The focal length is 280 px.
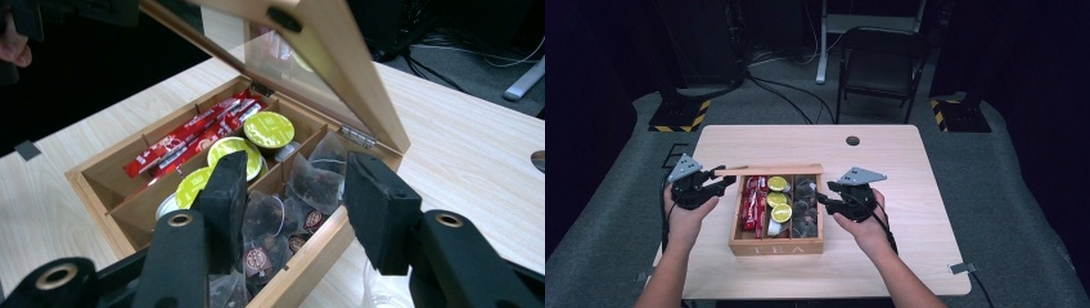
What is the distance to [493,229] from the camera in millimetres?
281

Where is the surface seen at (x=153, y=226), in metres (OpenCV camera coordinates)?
(-0.116, 0.072, 0.274)

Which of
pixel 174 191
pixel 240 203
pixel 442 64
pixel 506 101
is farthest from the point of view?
pixel 442 64

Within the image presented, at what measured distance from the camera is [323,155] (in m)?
0.270

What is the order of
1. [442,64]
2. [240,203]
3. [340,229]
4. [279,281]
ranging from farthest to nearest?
[442,64] > [340,229] > [279,281] > [240,203]

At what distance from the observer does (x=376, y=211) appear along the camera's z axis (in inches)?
2.97

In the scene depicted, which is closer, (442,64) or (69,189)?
(69,189)

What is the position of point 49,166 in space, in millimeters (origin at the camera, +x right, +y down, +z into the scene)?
(-308, 17, 383)

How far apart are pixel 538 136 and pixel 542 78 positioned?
1.645m

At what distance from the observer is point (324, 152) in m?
0.270

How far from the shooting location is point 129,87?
2.491ft

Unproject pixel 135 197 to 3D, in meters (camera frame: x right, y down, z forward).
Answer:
(-0.119, 0.038, 0.244)

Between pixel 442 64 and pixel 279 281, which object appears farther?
pixel 442 64

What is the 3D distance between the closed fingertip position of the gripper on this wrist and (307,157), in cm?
17.3

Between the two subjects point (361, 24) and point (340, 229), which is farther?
point (361, 24)

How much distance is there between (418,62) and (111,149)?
6.018ft

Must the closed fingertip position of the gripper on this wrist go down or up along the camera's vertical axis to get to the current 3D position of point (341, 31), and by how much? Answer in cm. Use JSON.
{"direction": "up", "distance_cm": 4.7}

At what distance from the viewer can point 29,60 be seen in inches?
9.57

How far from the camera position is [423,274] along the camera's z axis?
0.065 metres

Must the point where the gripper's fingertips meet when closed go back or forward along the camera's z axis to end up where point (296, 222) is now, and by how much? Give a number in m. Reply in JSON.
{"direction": "forward", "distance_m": 0.119}

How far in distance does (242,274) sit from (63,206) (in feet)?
0.889

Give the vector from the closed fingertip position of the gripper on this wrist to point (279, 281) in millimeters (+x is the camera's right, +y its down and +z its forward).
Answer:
(-4, 79, 74)

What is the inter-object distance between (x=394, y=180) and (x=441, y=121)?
38.5 centimetres

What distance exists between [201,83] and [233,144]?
0.866 ft

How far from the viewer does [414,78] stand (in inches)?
18.67

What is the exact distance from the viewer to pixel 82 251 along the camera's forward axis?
0.293m

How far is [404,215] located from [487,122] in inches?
16.68
